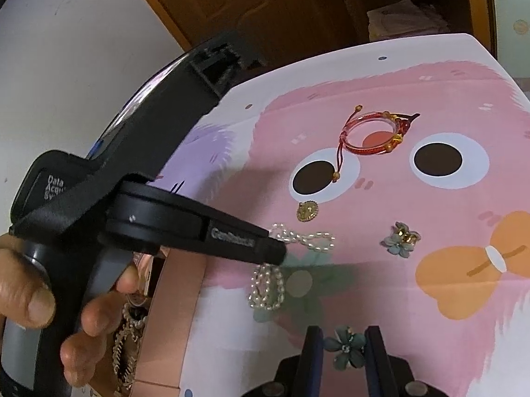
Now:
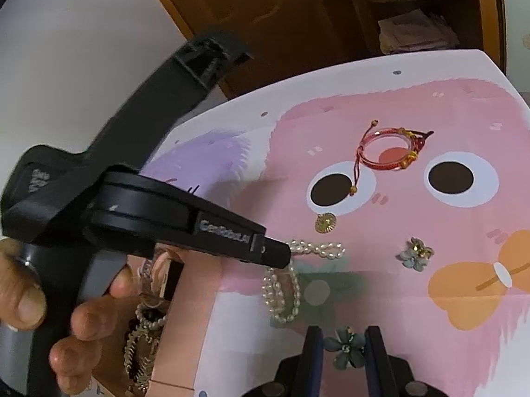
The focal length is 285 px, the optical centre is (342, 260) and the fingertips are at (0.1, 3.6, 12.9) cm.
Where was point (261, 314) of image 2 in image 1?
[246, 309]
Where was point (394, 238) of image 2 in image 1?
[379, 223]
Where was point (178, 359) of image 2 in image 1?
[163, 357]
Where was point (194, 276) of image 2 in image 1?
[177, 272]
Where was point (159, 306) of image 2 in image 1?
[144, 304]
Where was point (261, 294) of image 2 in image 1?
[244, 288]
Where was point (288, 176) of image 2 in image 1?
[271, 166]
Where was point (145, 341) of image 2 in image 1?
[131, 340]
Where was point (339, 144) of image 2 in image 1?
[322, 130]
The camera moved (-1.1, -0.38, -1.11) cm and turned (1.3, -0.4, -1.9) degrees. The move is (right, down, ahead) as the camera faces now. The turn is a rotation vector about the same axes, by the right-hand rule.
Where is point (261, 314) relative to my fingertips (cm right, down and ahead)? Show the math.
Same point in image 1: (246, 309)
Lens distortion: too large to triangulate
Depth by eye ≈ 22.4 cm
Right of the camera ≈ -6.6 cm
Down from the camera ≈ 4.4 cm
Offset = (right, down, depth) - fingertips = (-6.6, 4.4, 22.4) - (0.1, 3.6, 12.9) = (-6.7, 0.8, 9.5) cm
Is that point where the fingertips would close? no
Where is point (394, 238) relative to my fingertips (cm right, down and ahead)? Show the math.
Same point in image 1: (379, 223)
Lens distortion: small
Without the rotation = (379, 223) rotated by (-1.3, 0.4, 1.9) degrees = (382, 231)
Shift in x = 382 - 394 = -12 px
Pixels from centre = 382 - 342 = 40 px
Depth = (focal length × move right - pixels from centre × move ahead) / shift = (285 × (-1.1) - 40 × (-1.11)) / (-12) = (-313.5 - (-44.4)) / (-12) = -269.1 / (-12) = 22.4 cm
Right of the camera = (x - centre x) × depth / focal length = (394 - 342) × 22.4 / 285 = 4.1 cm
Down from the camera = (y - centre y) × depth / focal length = (238 - 260) × 22.4 / 285 = -1.7 cm
Offset = (right, down, depth) - fingertips = (4.1, -1.7, 22.4) - (0.1, 3.6, 12.9) = (4.0, -5.3, 9.5) cm
Is that point where the fingertips would close? no
